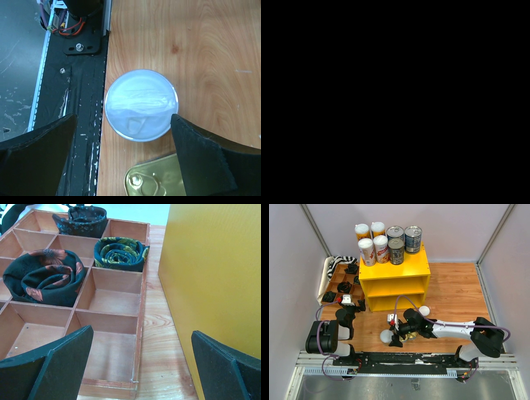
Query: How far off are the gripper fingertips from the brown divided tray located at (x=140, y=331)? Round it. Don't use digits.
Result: six centimetres
